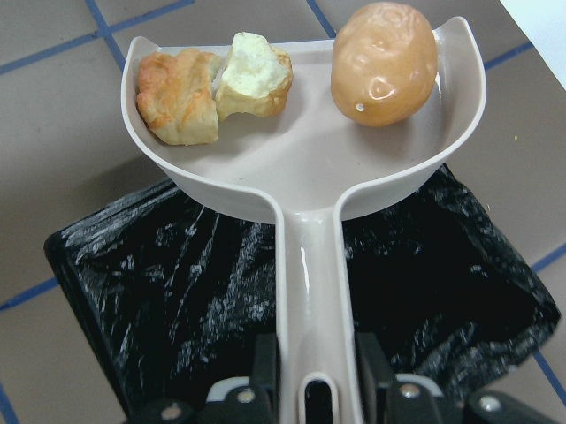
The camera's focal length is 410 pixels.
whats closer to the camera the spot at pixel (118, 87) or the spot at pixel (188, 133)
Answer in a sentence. The spot at pixel (188, 133) is nearer the lens.
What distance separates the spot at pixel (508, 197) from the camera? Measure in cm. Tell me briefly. About 47.5 centimeters from the camera.
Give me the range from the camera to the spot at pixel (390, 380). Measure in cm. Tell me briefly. Close to 12.1 centimeters.
